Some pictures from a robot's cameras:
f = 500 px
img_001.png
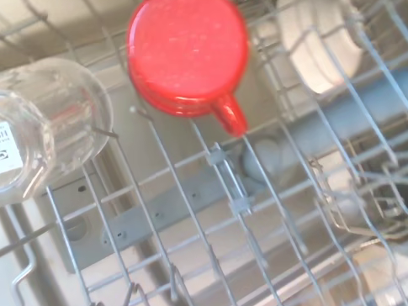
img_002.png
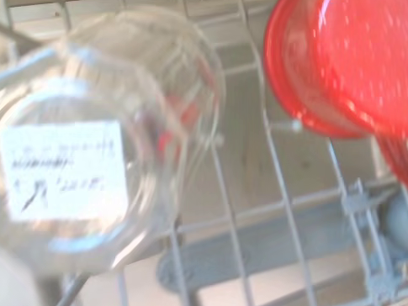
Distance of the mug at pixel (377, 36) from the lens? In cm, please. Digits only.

18.9

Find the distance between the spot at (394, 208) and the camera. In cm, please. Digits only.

28.0

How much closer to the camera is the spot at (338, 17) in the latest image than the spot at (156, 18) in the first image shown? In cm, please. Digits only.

13.3

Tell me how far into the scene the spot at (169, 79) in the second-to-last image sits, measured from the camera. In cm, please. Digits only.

32.1

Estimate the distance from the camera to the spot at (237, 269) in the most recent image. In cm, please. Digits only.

31.6

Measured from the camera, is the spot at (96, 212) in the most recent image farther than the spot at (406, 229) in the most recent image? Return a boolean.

false

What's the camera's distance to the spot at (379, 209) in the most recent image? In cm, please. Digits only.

28.6

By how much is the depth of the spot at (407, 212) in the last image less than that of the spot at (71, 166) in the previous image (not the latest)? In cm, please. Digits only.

5.3

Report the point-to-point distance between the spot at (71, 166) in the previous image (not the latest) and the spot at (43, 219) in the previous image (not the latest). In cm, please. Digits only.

31.7

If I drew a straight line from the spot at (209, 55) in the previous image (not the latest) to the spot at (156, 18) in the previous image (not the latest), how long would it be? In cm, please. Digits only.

4.1

